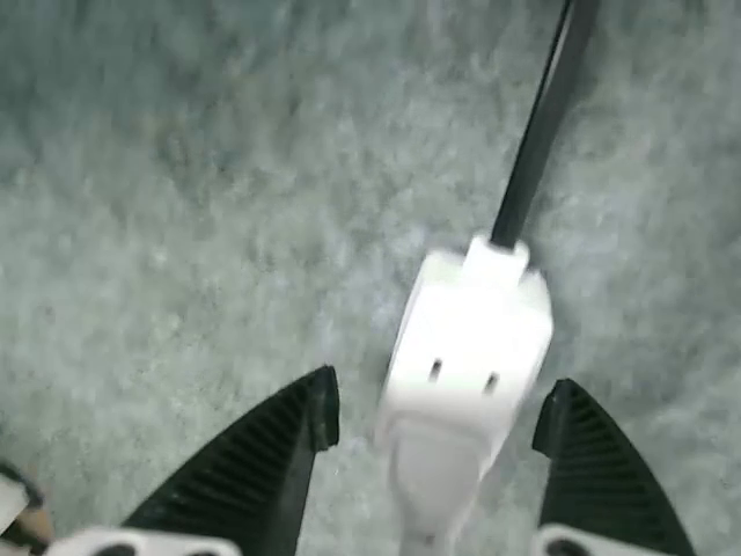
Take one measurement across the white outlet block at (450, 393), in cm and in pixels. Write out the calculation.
Real size ~ 3.1 cm
Opposite edges: (387, 373), (516, 415)
Size in pixels = sqrt((516 - 387)**2 + (415 - 373)**2) = 136 px
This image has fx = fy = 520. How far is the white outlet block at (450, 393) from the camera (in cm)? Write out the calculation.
Distance from the camera = focal length * real size / size in pixels = 520 * 3.1 / 136 = 11.9 cm
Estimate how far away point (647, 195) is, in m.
0.11
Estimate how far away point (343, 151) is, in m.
0.12
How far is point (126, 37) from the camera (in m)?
0.11
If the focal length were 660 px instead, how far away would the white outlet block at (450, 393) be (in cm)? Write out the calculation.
Distance from the camera = focal length * real size / size in pixels = 660 * 3.1 / 136 = 15.0 cm
